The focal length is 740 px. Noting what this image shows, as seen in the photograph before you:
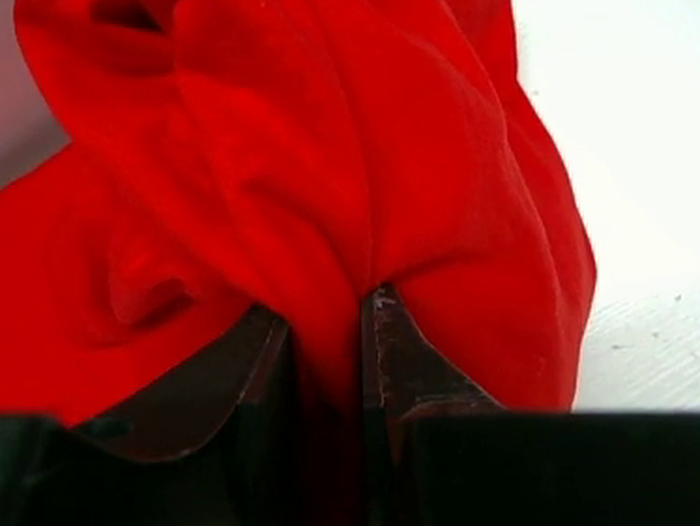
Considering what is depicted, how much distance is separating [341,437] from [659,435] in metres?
0.092

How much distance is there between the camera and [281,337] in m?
0.111

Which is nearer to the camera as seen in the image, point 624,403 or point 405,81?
point 405,81

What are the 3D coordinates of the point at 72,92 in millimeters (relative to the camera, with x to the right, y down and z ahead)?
(-55, -34, 144)

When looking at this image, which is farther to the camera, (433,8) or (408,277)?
(433,8)

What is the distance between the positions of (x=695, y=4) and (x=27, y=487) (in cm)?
39.6

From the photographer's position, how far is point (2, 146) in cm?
35.5

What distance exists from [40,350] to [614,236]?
0.280 metres

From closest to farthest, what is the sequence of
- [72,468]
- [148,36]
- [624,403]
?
1. [72,468]
2. [148,36]
3. [624,403]

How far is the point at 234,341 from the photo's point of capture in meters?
0.108

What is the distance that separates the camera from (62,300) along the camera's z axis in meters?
0.349

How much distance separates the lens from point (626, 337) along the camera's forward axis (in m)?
0.351

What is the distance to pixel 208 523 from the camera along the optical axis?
0.062 meters

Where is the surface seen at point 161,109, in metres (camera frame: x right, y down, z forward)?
(-0.037, -0.031, 0.145)

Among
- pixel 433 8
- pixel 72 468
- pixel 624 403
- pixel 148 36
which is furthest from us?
pixel 624 403

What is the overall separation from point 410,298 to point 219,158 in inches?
1.75

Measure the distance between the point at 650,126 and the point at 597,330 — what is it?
0.104m

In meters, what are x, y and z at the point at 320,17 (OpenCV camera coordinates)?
(-0.006, -0.050, 0.146)

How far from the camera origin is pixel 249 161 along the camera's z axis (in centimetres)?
12.8

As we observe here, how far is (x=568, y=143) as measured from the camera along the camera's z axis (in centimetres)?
36.2

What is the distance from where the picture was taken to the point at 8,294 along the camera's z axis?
1.166 ft

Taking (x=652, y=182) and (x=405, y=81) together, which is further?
(x=652, y=182)
